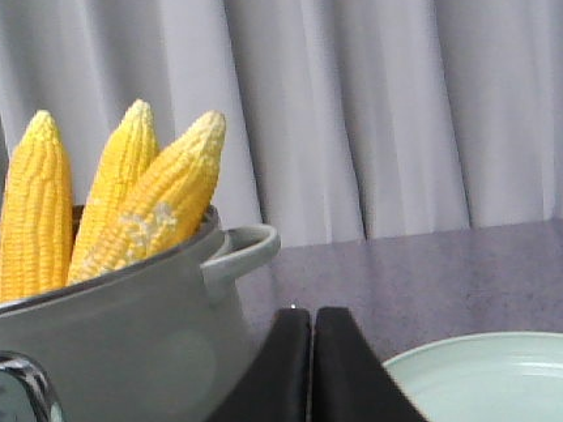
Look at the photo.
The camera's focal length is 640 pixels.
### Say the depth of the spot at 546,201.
77 cm.

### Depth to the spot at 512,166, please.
Roughly 77 cm from the viewpoint.

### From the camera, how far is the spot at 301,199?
Roughly 82 cm from the viewpoint.

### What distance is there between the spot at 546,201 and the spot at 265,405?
That's roughly 75 cm.

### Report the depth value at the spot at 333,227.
Maybe 81 cm.

